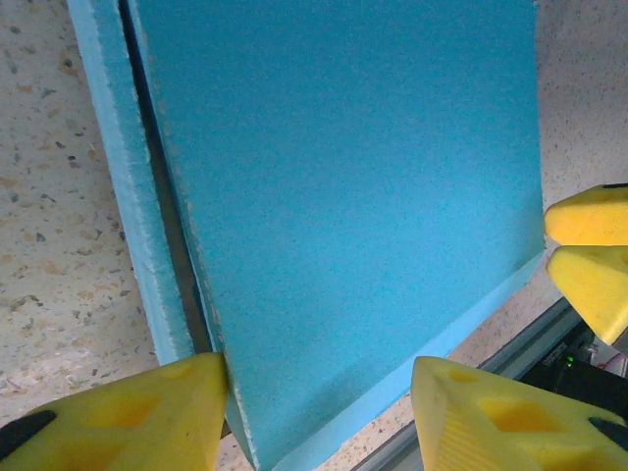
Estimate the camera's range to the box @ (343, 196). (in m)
About 0.112 meters
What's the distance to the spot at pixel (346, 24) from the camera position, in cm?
About 11.1 centimeters
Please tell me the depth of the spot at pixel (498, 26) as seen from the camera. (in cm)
About 16.4 centimeters
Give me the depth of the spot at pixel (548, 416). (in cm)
About 6.4 centimeters
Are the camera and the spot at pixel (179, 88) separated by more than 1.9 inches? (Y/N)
Y
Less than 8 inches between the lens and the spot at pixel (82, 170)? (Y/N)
Y
